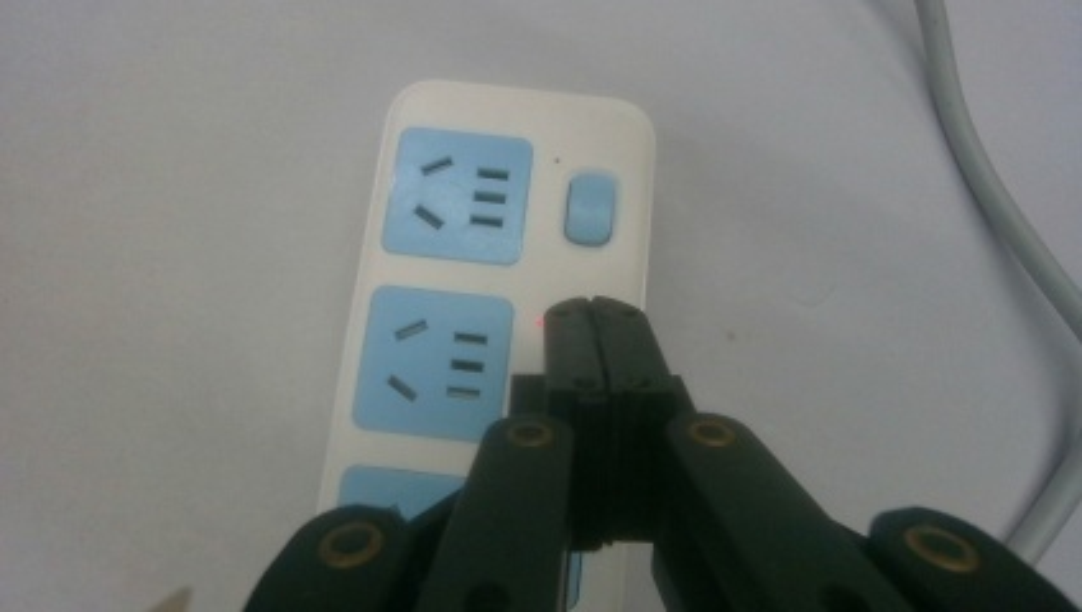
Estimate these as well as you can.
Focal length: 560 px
Tell me the actual length of the blue switch near (588,207).
Somewhere around 1.9 centimetres.

How far should the jaws open to grab the blue switch near (588,207)?
That'd be about 1.1 centimetres.

Need depth of the small red light near (544,322) from the camera.
10.0 centimetres or so.

